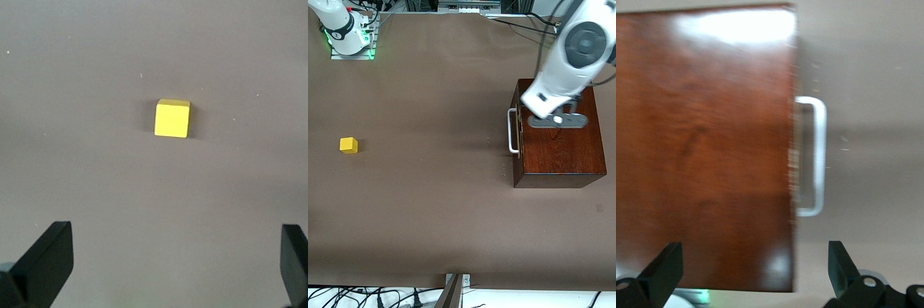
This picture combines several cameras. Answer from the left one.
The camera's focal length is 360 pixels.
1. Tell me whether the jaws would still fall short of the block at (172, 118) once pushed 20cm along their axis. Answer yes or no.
yes
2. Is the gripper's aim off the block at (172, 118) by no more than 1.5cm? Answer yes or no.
no
